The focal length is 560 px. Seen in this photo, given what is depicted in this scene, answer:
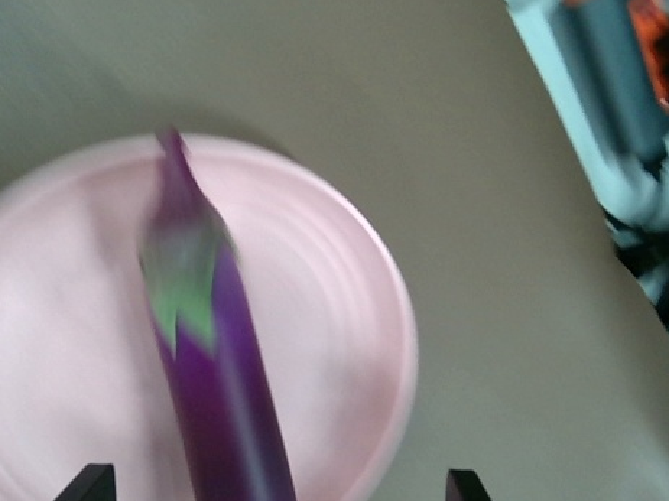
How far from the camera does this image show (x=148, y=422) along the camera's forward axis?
232mm

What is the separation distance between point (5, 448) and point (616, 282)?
333 mm

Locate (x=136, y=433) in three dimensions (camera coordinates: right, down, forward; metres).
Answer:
(-0.084, 0.078, 0.230)

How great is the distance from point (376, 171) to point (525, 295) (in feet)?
0.394

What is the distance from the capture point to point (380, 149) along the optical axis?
0.260 meters

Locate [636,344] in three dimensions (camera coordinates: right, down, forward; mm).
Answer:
(196, 61, 365)

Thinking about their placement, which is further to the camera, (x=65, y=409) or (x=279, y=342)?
(x=279, y=342)

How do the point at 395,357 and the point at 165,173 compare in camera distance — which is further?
the point at 395,357

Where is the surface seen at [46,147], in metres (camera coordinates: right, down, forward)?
(-0.105, -0.037, 0.203)

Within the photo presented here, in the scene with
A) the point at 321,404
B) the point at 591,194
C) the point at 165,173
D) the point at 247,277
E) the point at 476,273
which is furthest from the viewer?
the point at 591,194

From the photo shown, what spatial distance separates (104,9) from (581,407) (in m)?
0.341

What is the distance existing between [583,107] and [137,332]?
261 mm

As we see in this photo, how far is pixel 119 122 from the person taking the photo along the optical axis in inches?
8.33

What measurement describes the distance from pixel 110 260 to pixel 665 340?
1.158ft

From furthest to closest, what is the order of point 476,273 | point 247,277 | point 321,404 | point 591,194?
point 591,194 > point 476,273 > point 321,404 > point 247,277

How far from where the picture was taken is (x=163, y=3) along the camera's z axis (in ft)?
0.691

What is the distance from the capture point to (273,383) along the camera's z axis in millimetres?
255

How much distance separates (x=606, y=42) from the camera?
286mm

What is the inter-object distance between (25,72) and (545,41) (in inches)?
9.59

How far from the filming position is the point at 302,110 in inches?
9.48

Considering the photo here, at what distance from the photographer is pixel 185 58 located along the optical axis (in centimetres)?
21.7

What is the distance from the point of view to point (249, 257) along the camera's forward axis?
23.8 centimetres
